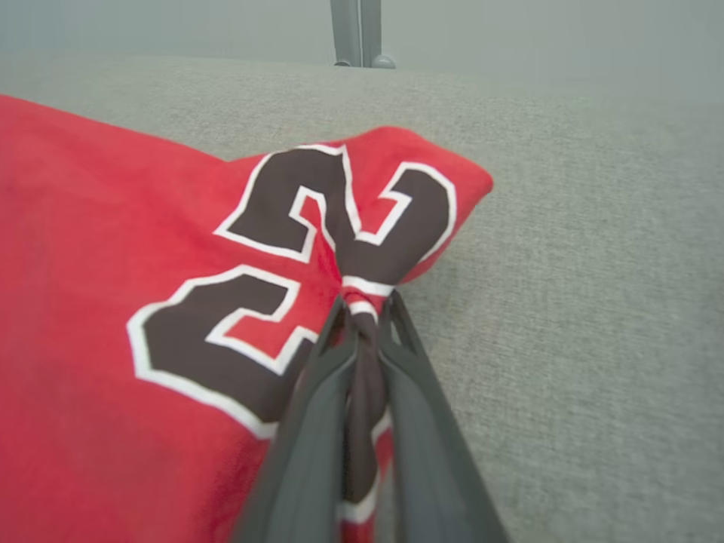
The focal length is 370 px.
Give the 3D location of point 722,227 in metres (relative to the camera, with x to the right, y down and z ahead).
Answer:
(0.162, -0.020, 0.166)

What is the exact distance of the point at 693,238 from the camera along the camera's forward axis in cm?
16.1

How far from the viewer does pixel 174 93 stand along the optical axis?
0.861 feet

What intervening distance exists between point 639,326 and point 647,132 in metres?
0.14

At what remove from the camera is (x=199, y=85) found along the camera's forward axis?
27.1 cm

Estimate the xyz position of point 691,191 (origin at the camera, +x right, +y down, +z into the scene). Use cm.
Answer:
(16.1, -3.9, 18.0)

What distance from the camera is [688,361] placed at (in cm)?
12.7

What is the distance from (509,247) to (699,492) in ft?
0.32

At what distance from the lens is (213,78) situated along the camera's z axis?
0.28 m

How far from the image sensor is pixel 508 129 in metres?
0.22

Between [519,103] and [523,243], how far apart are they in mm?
127

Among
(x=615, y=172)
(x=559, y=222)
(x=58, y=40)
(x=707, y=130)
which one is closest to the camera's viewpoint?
(x=559, y=222)

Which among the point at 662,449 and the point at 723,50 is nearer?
the point at 662,449

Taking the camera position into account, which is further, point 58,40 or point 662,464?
point 58,40

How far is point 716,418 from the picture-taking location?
0.12 m

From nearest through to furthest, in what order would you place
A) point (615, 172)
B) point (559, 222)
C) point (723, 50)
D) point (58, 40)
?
point (559, 222), point (615, 172), point (723, 50), point (58, 40)

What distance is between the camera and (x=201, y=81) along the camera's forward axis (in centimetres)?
27.6

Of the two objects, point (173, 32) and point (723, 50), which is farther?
point (173, 32)

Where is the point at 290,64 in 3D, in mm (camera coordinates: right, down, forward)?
(-58, -168, 299)

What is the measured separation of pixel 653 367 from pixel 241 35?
0.68 meters

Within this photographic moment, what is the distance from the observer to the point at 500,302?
0.469 ft

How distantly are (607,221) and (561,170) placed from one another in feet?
0.13

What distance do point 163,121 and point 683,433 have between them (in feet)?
0.97
